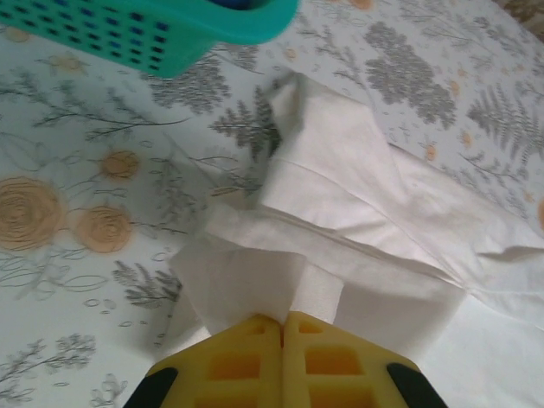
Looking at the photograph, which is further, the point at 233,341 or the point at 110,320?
the point at 110,320

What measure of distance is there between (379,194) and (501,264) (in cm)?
14.0

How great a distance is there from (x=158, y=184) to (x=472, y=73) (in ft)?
1.227

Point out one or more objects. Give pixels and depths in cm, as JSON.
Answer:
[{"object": "t-shirt", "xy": [342, 195], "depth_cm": 22.2}]

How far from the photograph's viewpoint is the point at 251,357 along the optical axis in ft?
0.233

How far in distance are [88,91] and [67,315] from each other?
0.423ft

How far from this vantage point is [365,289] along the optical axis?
0.737 ft

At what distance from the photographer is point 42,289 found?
17.3 centimetres

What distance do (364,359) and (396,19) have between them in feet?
1.218

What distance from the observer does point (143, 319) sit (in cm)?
18.9

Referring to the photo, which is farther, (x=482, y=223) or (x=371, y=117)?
(x=482, y=223)

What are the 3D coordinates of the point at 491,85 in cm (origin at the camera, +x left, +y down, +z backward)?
(-26.2, -14.2, -39.4)

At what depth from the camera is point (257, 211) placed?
0.210m

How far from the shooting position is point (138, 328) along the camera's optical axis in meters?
0.187

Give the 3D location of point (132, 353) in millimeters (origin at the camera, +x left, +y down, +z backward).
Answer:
(76, 82, -184)

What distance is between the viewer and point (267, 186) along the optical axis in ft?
0.680

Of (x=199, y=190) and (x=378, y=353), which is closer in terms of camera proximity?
(x=378, y=353)

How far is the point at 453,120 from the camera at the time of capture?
0.349 metres
